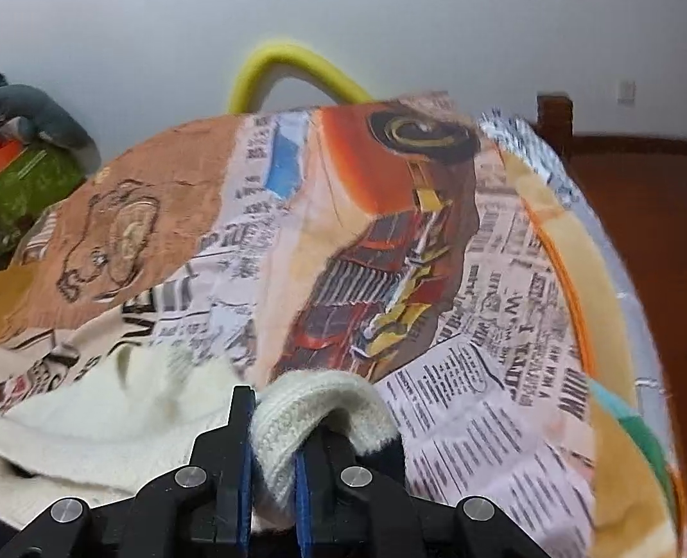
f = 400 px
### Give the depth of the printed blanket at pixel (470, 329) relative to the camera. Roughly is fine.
Around 25 cm.

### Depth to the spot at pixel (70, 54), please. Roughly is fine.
About 106 cm.

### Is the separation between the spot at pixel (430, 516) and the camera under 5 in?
Yes

